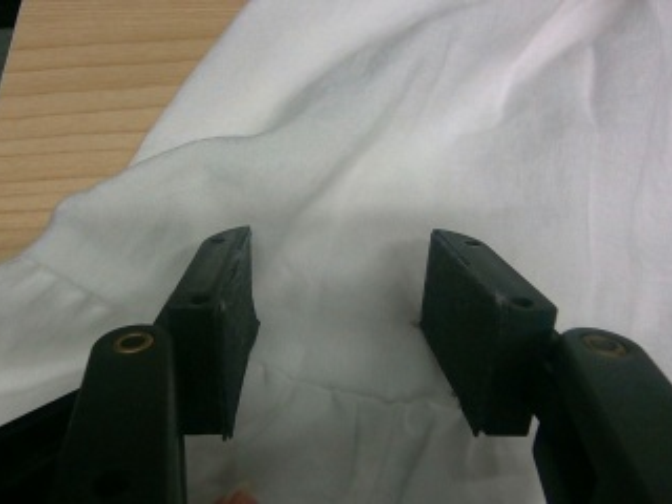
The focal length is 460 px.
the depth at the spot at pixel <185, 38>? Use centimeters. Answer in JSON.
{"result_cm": 15.1}
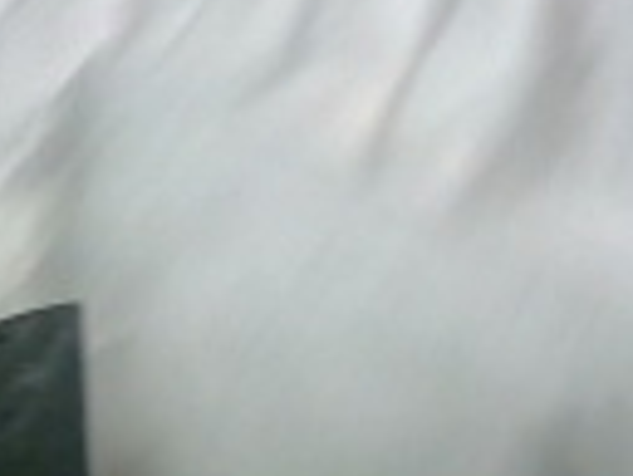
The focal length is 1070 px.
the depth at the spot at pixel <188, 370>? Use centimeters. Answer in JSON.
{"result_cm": 21.6}
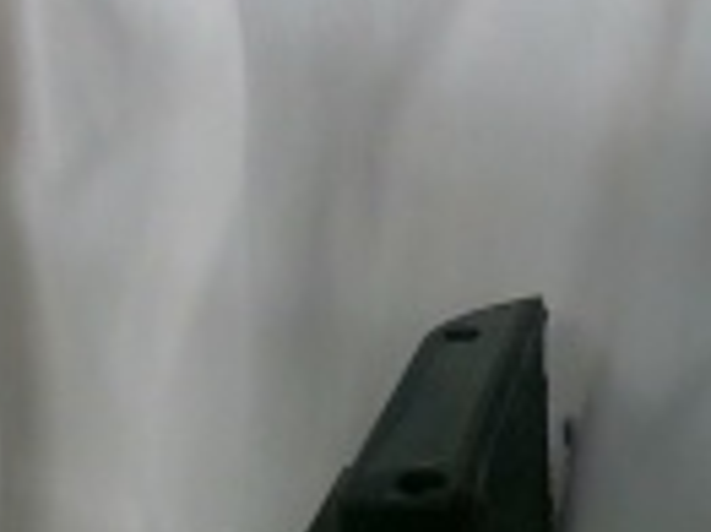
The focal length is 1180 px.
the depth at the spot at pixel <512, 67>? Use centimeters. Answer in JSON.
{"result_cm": 16.1}
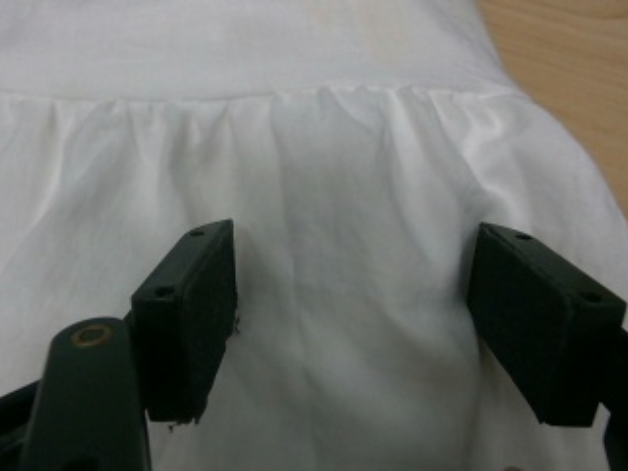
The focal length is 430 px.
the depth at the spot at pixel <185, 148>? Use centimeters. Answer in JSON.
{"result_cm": 12.2}
